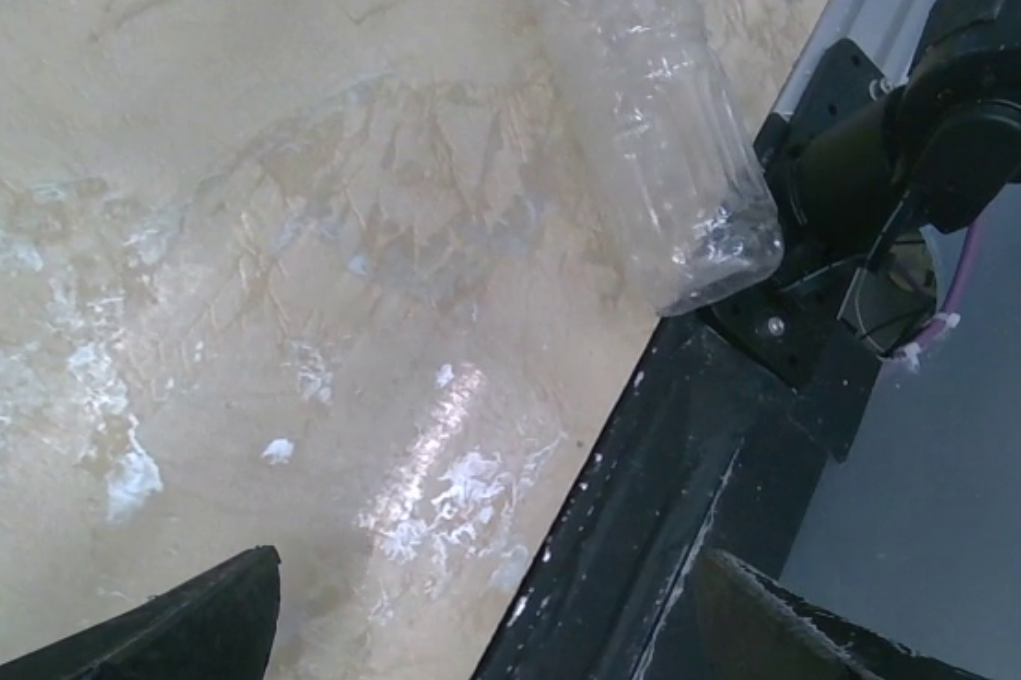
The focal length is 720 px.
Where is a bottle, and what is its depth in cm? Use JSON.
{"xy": [690, 212], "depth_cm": 29.6}
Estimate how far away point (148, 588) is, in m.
0.233
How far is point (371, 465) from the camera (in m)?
0.269
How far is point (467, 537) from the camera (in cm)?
28.2
